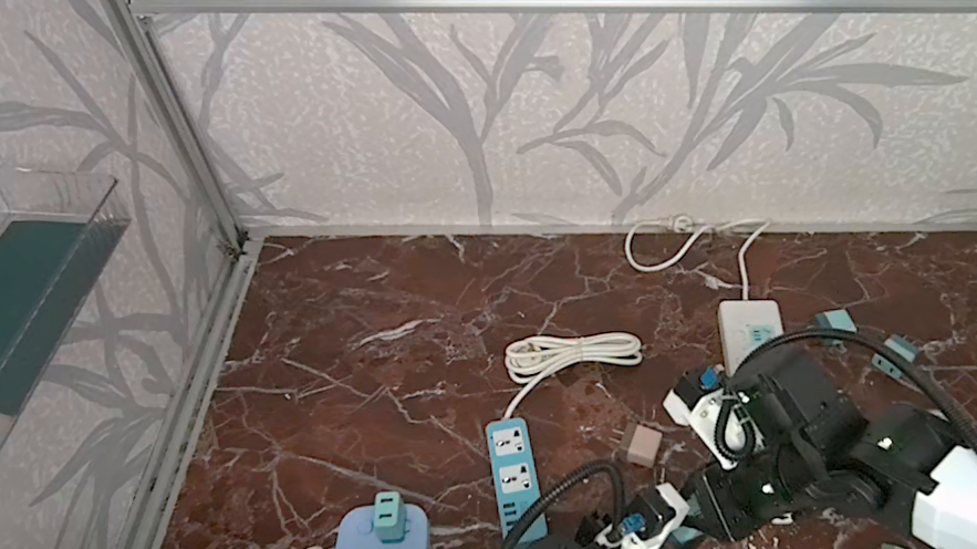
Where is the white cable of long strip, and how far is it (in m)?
(761, 225), 1.256 m
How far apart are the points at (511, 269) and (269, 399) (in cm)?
37.9
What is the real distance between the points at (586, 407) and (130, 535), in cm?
57.8
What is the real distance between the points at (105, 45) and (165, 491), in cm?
54.3
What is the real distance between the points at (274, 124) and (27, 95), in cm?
33.0
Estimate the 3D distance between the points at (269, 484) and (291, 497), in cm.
3.7
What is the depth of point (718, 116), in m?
1.142
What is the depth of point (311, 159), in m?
1.189
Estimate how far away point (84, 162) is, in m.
0.938
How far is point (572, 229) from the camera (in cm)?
127.8
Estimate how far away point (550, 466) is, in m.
0.999
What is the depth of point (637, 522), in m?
0.666
